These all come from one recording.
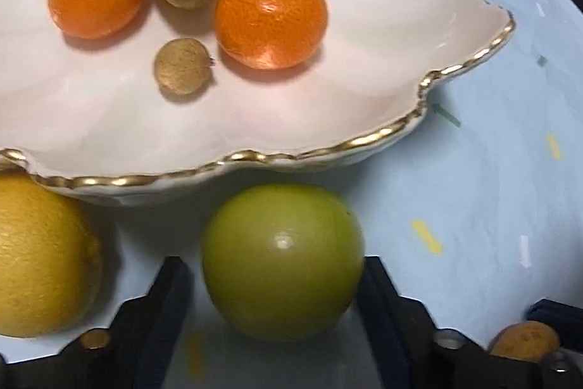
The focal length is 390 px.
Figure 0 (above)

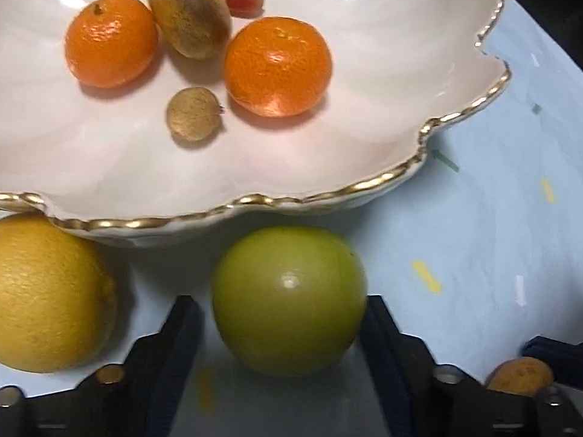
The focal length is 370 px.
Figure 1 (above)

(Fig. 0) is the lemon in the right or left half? Left.
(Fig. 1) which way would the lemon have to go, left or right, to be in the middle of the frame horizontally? Right.
